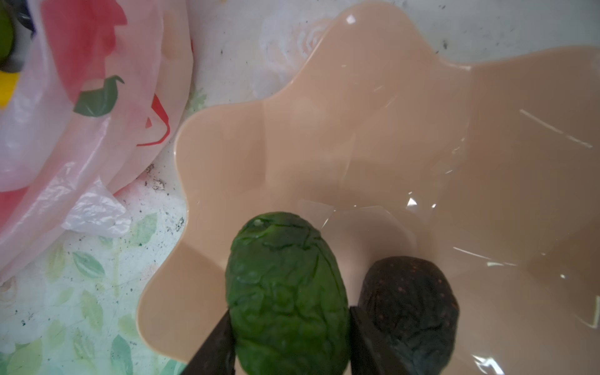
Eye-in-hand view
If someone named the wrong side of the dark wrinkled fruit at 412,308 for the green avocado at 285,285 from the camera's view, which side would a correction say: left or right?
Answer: left
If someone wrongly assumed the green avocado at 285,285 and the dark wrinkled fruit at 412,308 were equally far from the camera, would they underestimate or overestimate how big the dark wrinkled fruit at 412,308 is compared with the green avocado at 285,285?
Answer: underestimate
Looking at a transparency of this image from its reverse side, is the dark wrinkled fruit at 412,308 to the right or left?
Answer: left
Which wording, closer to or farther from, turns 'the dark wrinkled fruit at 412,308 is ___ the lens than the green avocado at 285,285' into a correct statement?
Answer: farther from
